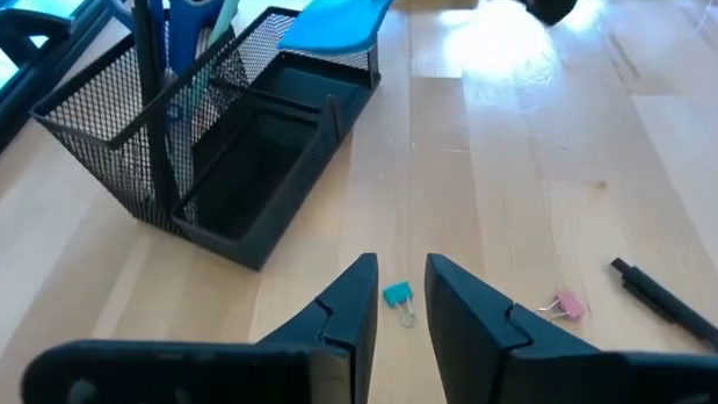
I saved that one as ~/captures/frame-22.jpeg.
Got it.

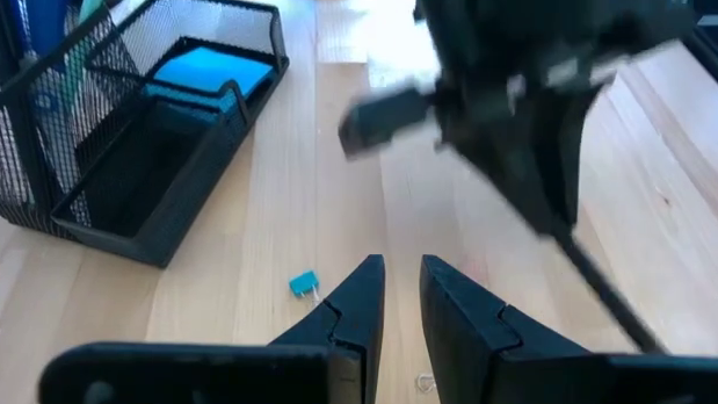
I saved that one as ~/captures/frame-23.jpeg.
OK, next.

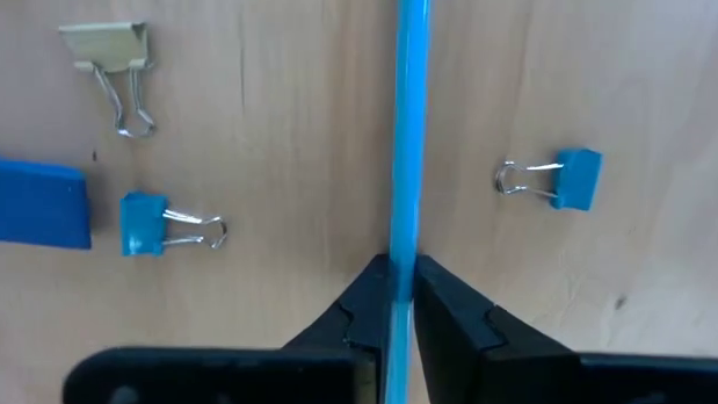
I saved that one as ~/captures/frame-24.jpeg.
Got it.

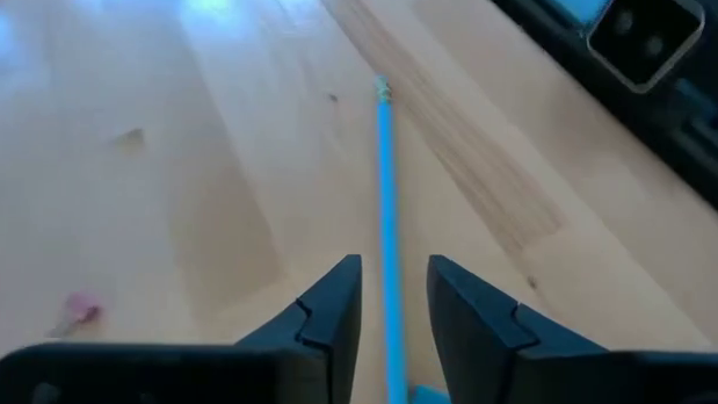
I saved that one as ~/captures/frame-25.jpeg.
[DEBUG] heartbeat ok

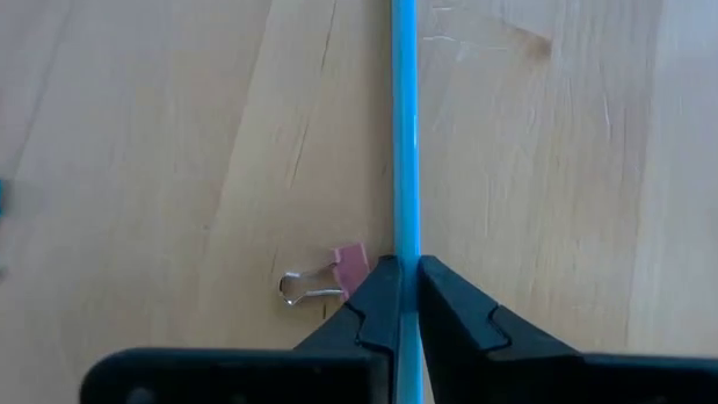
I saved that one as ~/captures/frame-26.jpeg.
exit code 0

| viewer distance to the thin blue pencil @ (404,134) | 106 mm |
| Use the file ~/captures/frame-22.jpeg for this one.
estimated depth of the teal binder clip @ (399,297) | 221 mm |
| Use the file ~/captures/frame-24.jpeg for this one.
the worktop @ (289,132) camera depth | 81 mm |
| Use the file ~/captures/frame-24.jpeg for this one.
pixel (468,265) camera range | 94 mm |
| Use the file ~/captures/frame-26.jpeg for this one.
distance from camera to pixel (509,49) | 122 mm |
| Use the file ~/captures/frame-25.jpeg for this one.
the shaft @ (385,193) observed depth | 191 mm |
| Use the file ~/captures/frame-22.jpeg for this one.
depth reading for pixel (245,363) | 35 mm |
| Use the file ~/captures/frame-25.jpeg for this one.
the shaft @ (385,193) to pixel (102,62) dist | 234 mm |
